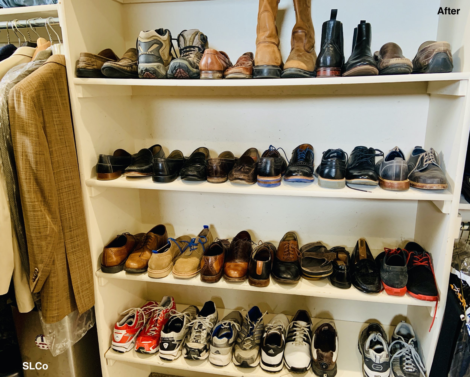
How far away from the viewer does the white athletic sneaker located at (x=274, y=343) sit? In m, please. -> Roughly 1.44m.
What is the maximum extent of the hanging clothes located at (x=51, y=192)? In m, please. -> Roughly 0.73m.
